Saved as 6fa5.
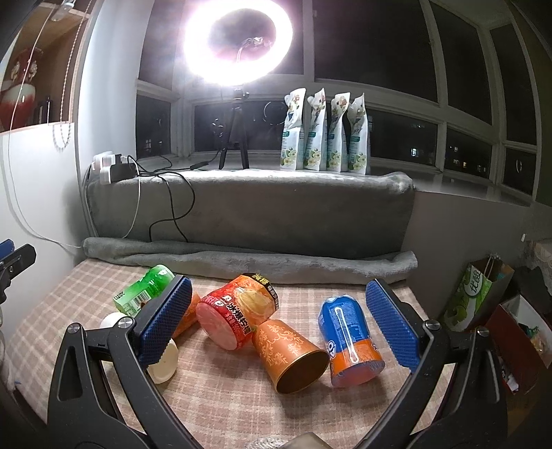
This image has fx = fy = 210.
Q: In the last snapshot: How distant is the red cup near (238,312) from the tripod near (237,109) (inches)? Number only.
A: 16.8
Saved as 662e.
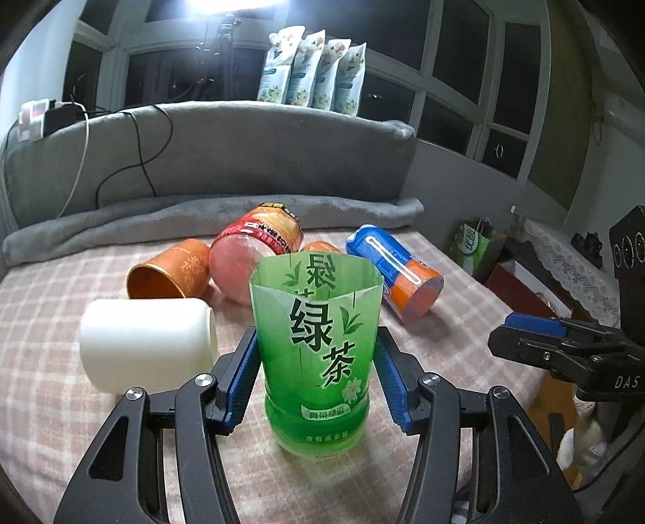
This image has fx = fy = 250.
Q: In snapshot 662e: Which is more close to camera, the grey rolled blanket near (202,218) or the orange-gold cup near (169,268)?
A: orange-gold cup
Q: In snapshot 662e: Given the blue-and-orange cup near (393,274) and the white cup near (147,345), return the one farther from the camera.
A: blue-and-orange cup
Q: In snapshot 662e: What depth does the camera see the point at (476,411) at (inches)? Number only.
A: 2.4
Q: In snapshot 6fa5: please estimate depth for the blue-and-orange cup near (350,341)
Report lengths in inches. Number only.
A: 7.9
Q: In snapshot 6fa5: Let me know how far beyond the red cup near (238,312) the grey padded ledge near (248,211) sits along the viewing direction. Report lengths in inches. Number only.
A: 7.1
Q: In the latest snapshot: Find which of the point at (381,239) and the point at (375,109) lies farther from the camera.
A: point at (375,109)
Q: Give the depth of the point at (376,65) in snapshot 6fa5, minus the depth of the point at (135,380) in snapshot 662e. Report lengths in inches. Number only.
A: 31.1
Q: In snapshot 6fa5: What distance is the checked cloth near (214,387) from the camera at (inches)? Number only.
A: 7.5
